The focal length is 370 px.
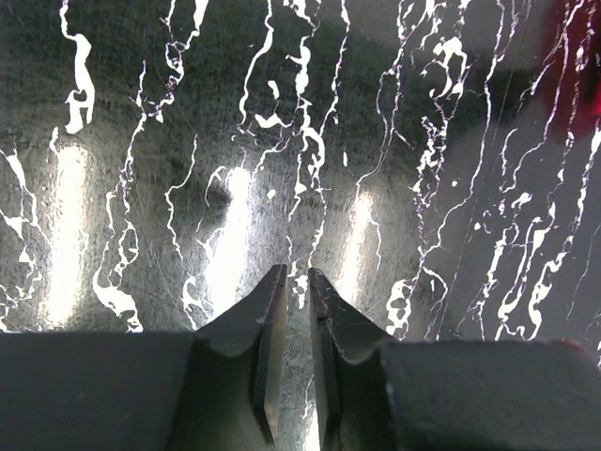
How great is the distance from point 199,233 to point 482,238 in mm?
243

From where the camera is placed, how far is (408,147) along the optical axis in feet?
0.913

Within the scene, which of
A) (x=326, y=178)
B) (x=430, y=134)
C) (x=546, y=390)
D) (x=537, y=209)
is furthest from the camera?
(x=537, y=209)

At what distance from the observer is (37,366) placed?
0.103 feet

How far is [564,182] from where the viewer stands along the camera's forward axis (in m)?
0.344

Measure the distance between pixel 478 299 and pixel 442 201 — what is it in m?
0.109

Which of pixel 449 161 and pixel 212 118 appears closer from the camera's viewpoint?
pixel 212 118

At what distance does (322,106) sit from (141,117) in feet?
0.378

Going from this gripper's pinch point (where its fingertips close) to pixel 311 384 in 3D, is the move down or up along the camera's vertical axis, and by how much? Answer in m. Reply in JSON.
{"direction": "down", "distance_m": 0.109}

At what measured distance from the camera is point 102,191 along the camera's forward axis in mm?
216

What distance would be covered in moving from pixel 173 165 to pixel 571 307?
42.5 cm

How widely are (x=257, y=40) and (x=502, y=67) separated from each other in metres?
0.199

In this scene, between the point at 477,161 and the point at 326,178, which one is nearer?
the point at 326,178

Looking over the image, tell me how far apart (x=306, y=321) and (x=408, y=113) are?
17.6 cm

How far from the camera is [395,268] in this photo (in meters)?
0.301

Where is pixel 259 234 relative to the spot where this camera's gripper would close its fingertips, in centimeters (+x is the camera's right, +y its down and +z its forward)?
(-2.7, -1.5, 10.6)

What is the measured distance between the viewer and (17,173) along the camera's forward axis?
0.200m

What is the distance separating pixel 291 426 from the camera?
0.303m

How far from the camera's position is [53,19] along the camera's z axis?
0.190 metres

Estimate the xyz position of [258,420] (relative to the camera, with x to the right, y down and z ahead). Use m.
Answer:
(-0.008, 0.035, 0.066)

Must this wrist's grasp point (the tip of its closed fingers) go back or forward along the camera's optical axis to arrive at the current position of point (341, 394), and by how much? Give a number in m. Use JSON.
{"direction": "back", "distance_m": 0.096}

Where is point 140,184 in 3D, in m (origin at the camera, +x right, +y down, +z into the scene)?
(-0.099, -0.027, 0.222)

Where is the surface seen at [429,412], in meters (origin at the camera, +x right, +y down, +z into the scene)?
(0.010, 0.015, 0.029)

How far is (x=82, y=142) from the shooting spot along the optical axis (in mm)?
207

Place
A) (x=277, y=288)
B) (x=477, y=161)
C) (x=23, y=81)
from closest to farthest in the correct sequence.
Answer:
(x=277, y=288)
(x=23, y=81)
(x=477, y=161)

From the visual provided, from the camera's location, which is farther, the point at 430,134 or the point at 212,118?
the point at 430,134

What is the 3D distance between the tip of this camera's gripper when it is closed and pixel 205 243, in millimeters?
114
